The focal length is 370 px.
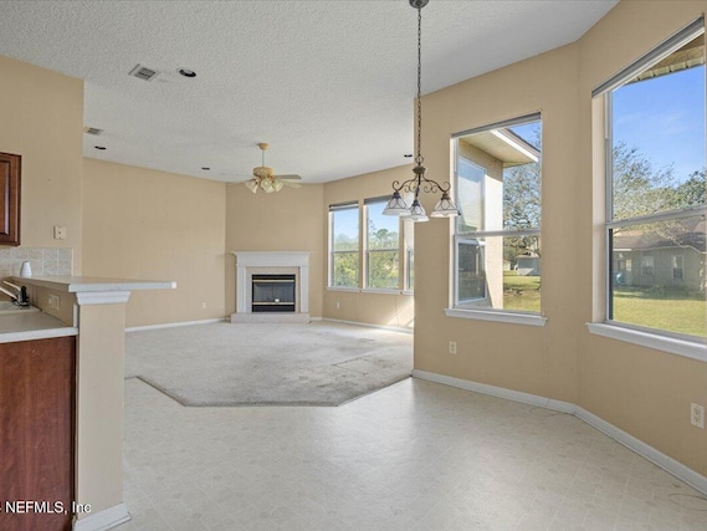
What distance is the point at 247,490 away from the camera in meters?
2.03

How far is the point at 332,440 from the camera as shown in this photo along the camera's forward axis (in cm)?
263

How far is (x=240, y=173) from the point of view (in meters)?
7.32

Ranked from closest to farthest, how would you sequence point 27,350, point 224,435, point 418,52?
point 27,350, point 224,435, point 418,52

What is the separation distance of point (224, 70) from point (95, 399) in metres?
3.00

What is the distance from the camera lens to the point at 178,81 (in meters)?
3.67

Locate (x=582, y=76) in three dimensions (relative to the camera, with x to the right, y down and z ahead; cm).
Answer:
(184, -153, 302)

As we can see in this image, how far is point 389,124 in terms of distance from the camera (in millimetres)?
4823

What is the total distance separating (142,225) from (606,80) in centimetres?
707

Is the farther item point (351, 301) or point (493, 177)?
point (351, 301)

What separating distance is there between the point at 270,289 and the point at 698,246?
713 centimetres

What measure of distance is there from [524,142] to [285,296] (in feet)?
19.4

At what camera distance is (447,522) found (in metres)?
1.77

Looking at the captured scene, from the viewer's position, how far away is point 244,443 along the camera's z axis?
2.58 m

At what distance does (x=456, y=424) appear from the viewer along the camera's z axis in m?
2.88

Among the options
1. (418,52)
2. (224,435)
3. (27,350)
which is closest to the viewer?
(27,350)

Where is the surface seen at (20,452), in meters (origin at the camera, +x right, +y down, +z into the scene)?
(-1.43, 0.80, 1.59)

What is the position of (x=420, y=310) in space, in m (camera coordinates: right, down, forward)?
(0.73, 0.49, 4.05)

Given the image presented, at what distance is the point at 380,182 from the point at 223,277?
3.96 metres

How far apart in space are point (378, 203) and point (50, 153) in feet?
16.8

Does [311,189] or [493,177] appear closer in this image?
[493,177]

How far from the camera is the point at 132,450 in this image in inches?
97.6

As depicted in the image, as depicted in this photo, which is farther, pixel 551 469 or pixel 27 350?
pixel 551 469
